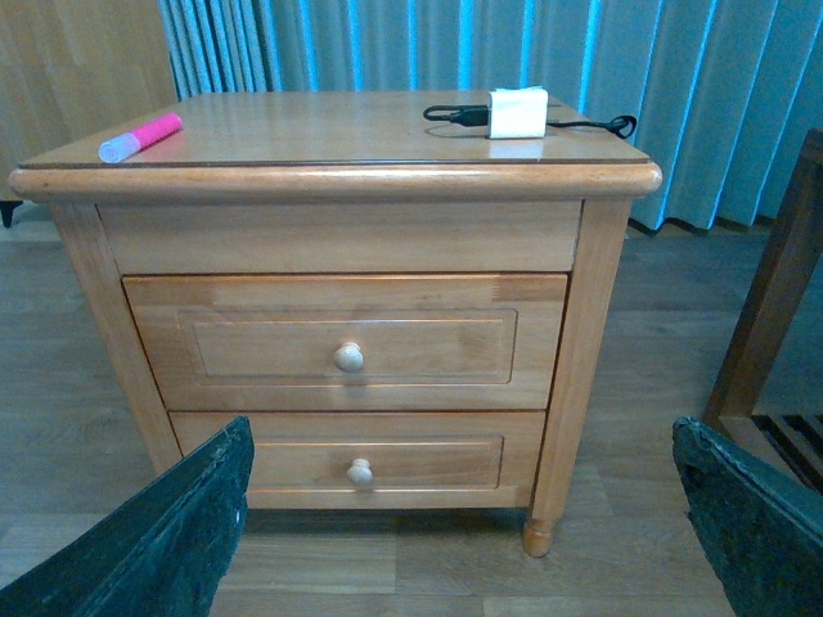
Is the gripper more to the left than the drawer at (257, 341) is?
no
What's the camera's distance to the drawer at (257, 341)? Tell me briefly.
Maybe 451 mm.
